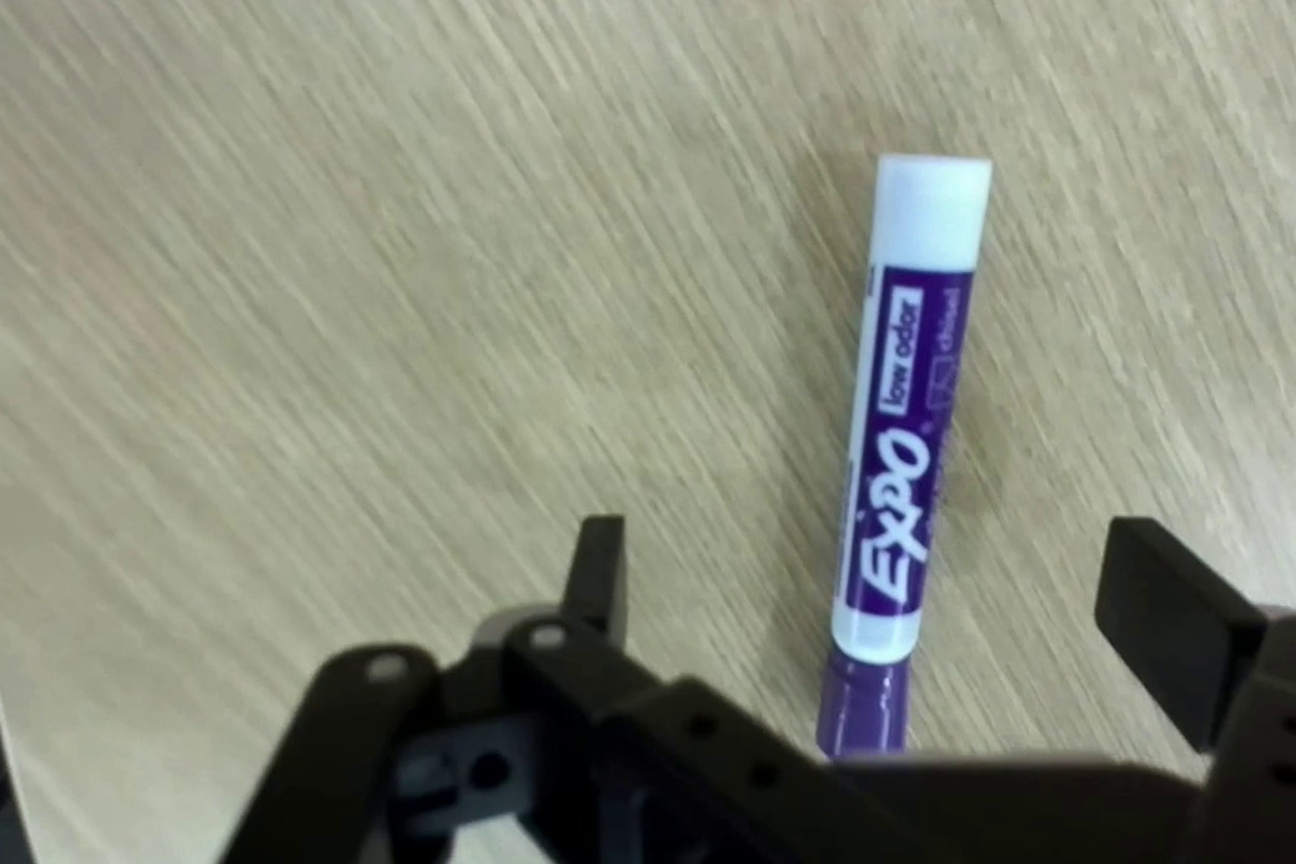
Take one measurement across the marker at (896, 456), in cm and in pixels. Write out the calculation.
Actual span ≈ 1.7 cm
Endpoints: (848, 451), (942, 461)
Span in pixels = √((942 - 848)² + (461 - 451)²) = 95 px
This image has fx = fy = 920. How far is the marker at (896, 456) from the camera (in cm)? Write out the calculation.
Distance = focal length × actual span / span in pixels = 920 × 1.7 / 95 = 16.5 cm
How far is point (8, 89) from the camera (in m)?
0.16
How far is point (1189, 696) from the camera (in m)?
0.13
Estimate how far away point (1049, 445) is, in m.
0.19
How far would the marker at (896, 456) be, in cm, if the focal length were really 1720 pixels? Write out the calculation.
Distance = focal length × actual span / span in pixels = 1720 × 1.7 / 95 = 30.8 cm
